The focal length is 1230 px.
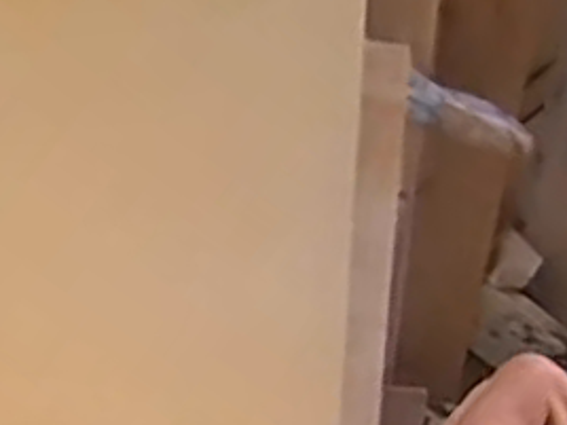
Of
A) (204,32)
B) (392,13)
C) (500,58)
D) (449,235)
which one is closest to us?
(204,32)

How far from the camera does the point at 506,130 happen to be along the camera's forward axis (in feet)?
3.58

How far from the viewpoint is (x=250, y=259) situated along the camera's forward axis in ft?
3.39

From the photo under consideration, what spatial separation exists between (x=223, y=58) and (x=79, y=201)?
0.17m

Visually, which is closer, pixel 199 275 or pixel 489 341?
pixel 199 275

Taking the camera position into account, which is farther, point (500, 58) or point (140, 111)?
point (500, 58)

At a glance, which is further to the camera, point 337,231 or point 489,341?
point 489,341

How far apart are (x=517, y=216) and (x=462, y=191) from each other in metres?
0.07

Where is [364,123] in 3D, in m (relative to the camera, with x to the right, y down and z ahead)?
(0.064, -0.069, 0.966)

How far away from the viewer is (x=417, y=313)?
1490 mm

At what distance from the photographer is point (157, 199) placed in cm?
101.4

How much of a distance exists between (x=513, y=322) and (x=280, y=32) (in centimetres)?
64.6

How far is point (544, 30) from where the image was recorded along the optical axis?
48.82 inches

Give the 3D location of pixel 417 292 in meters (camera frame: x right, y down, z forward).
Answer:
(0.162, 0.097, 1.472)

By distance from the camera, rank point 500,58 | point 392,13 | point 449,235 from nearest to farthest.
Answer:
point 392,13, point 500,58, point 449,235

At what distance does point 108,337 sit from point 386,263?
24.7 cm

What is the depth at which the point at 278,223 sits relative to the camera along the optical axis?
1.02 metres

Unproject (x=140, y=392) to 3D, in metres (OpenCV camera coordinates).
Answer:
(-0.124, 0.156, 1.061)

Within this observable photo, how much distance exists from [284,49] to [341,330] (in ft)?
0.85

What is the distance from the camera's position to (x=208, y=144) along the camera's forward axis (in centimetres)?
99.1

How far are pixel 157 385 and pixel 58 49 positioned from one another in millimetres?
302

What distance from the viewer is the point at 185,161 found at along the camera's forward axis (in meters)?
1.00

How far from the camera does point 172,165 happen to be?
100.0 cm
